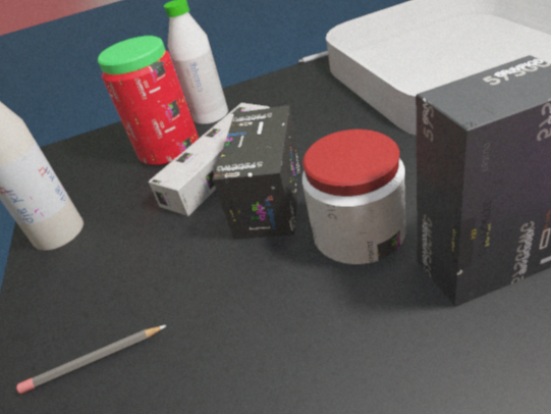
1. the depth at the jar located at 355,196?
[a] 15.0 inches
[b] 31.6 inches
[a]
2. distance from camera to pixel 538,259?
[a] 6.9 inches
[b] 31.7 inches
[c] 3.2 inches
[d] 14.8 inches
[d]
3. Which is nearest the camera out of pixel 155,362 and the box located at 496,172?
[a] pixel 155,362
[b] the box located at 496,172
[b]
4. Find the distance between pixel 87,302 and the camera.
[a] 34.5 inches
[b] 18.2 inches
[b]
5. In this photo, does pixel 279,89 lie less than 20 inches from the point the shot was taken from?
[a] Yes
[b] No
[b]
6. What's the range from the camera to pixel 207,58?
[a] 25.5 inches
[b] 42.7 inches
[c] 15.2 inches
[a]
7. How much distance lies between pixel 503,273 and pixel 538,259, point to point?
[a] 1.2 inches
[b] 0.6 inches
[a]
